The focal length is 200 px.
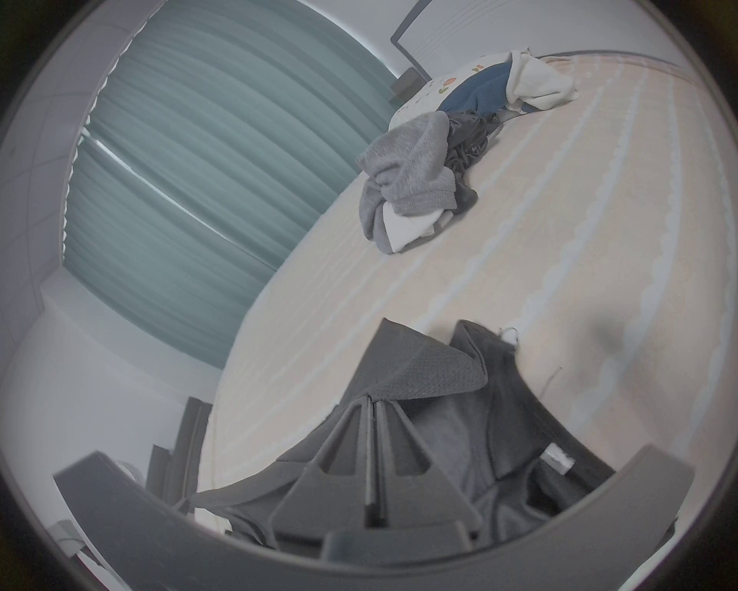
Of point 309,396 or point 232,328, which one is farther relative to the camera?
point 232,328

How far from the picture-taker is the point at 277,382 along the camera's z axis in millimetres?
393

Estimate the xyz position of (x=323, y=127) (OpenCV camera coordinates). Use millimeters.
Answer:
(-302, -1118, 1060)

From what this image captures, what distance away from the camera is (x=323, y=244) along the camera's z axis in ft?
2.293

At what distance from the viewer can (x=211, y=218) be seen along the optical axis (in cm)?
117.5

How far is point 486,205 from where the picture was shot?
22.1 centimetres

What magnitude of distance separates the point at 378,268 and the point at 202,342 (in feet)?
7.697

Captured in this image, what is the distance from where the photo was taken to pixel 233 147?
3.133 ft

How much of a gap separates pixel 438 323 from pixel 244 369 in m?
0.763

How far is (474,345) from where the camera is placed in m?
0.136

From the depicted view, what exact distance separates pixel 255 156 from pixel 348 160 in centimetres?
63.9

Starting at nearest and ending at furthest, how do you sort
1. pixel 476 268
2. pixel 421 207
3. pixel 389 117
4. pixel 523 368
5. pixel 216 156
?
pixel 523 368
pixel 476 268
pixel 421 207
pixel 216 156
pixel 389 117

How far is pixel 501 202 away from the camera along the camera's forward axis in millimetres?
204

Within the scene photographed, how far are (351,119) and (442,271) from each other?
1457 mm

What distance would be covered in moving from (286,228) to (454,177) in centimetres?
142.3

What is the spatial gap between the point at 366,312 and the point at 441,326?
0.124 m

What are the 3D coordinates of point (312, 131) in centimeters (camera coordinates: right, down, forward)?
(-37.4, -108.8, 105.3)

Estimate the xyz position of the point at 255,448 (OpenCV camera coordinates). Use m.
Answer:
(-0.241, 0.321, 0.321)

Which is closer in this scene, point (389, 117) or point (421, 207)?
point (421, 207)

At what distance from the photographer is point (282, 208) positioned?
129.9 cm

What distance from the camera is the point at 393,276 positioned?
0.285m

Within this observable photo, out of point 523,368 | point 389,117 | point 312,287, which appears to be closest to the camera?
point 523,368

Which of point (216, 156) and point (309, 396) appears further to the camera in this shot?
point (216, 156)
